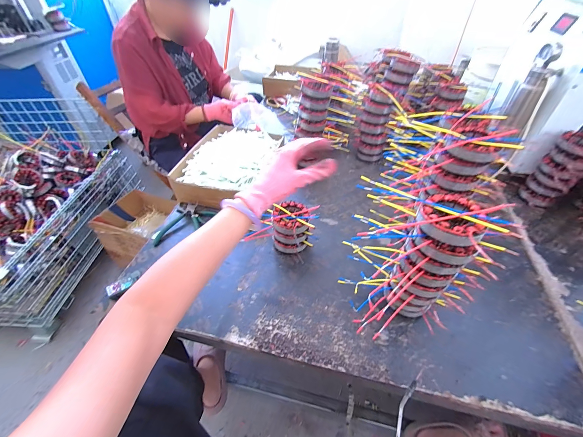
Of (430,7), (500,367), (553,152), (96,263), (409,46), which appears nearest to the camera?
(500,367)

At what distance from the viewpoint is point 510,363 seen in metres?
0.458

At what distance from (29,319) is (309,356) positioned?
3.660 ft

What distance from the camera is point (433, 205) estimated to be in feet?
1.235

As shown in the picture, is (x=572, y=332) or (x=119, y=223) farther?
(x=119, y=223)

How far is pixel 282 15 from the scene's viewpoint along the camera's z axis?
1723mm

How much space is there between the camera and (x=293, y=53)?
1699mm

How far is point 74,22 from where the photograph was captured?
144.9cm

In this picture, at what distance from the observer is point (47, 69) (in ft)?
4.853

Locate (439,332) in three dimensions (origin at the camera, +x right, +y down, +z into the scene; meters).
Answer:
(0.282, 0.217, 0.502)

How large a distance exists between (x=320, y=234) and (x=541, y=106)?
663 millimetres

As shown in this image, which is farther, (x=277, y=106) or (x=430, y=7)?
(x=430, y=7)

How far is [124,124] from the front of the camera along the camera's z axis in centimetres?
128.1

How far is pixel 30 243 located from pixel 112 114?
645 mm

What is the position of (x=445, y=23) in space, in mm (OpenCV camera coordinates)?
(887, -1123, 1515)

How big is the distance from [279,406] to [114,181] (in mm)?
1248

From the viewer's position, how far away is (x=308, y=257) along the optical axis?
62.3 cm

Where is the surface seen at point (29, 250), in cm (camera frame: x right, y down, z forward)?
(-94.2, 11.4, 94.9)

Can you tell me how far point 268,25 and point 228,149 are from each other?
1431mm

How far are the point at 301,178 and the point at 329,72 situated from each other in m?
0.688

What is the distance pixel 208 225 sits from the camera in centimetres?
36.4

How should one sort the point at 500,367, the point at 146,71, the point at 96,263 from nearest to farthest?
the point at 500,367
the point at 146,71
the point at 96,263

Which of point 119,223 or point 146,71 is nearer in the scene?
point 146,71
